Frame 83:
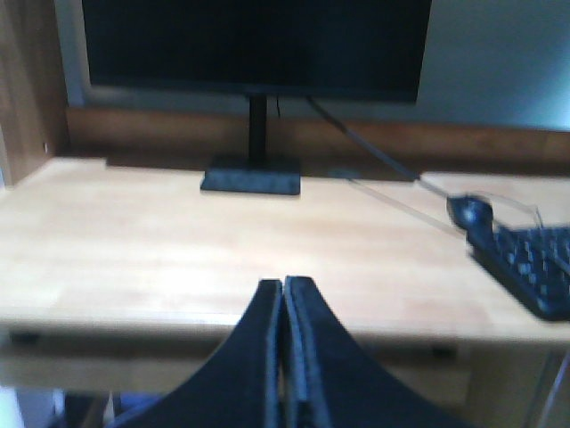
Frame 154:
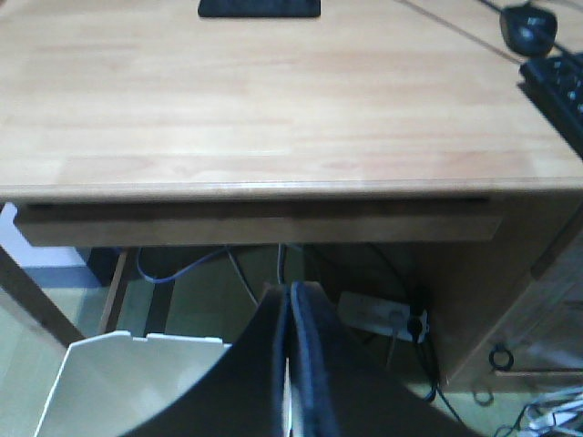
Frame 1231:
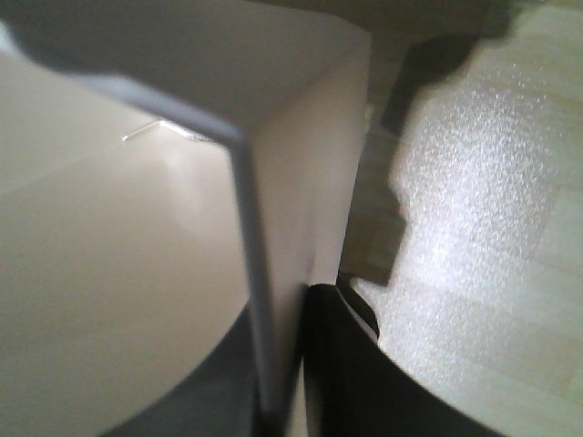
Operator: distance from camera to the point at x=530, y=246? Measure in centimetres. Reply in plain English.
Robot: Looking through the camera, the point at x=530, y=246 is about 71.7 centimeters away.
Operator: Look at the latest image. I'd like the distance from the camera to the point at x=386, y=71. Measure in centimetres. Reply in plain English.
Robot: The distance from the camera to the point at x=386, y=71 comes out to 76.9 centimeters.
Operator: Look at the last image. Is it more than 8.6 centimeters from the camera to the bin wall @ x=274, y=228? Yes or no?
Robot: No
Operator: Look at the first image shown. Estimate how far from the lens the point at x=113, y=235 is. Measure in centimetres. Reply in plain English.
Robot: By my estimate, the point at x=113, y=235 is 60.5 centimeters from the camera.
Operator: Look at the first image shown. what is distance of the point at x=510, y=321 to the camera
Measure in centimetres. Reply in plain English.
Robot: The point at x=510, y=321 has a depth from the camera of 48.6 centimeters.
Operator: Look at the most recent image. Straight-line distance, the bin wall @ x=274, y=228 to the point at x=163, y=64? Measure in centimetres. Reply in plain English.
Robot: The estimated distance from the point at x=163, y=64 to the bin wall @ x=274, y=228 is 2.9 centimeters.
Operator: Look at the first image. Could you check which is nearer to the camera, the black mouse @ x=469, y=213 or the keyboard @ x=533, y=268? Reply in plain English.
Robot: Weighing the black mouse @ x=469, y=213 against the keyboard @ x=533, y=268 for camera distance, the nearer is the keyboard.
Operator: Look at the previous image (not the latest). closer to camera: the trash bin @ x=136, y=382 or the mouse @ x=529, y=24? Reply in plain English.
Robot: Between the trash bin @ x=136, y=382 and the mouse @ x=529, y=24, the one that comes first in depth is the mouse.
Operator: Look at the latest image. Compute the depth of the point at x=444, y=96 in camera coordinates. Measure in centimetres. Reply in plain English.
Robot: In camera coordinates, the point at x=444, y=96 has a depth of 74.4 centimeters.
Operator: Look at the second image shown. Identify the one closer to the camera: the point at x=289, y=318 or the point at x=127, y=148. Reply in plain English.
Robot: Comparing the point at x=289, y=318 with the point at x=127, y=148, the nearer to the camera is the point at x=289, y=318.
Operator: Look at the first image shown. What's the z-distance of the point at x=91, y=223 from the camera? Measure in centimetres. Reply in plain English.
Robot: The range from the camera to the point at x=91, y=223 is 63.7 centimeters.
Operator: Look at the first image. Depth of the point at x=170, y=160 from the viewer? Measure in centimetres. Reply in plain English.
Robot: Relative to the camera, the point at x=170, y=160 sits at a depth of 89.5 centimeters.
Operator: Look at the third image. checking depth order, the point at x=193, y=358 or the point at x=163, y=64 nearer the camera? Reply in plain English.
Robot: Between the point at x=193, y=358 and the point at x=163, y=64, the one more in the foreground is the point at x=163, y=64.
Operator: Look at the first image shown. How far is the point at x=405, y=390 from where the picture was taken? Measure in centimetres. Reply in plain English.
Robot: Along the camera's viewing axis, the point at x=405, y=390 is 6.9 centimeters out.
